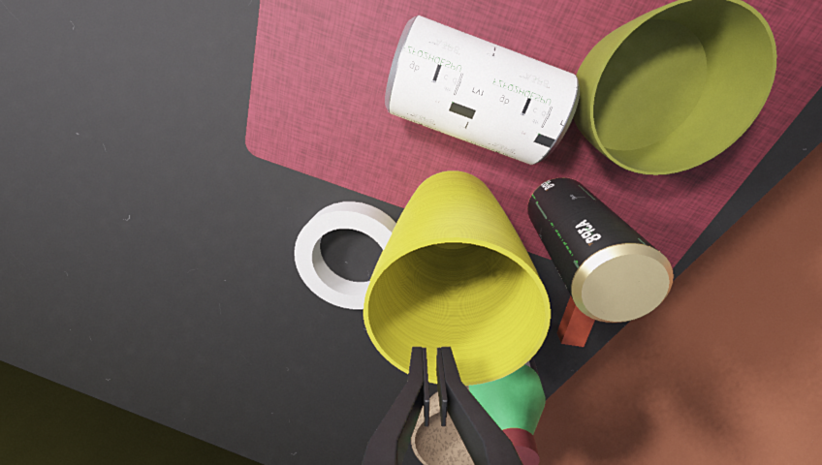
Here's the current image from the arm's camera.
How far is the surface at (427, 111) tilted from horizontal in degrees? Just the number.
38
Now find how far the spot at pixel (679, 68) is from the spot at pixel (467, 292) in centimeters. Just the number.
22.9
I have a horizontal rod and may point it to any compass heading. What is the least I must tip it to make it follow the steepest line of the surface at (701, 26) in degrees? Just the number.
84
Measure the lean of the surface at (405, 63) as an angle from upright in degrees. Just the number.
84
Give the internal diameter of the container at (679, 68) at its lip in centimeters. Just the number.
10.0
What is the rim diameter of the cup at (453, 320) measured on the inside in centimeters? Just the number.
9.4
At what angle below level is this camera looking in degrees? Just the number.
64
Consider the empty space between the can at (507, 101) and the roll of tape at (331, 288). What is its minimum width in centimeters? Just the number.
9.3
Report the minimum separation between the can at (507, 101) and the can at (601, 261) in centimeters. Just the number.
3.1
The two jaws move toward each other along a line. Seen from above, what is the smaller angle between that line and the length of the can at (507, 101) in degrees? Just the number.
18
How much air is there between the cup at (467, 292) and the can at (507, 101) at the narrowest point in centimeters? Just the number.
2.8
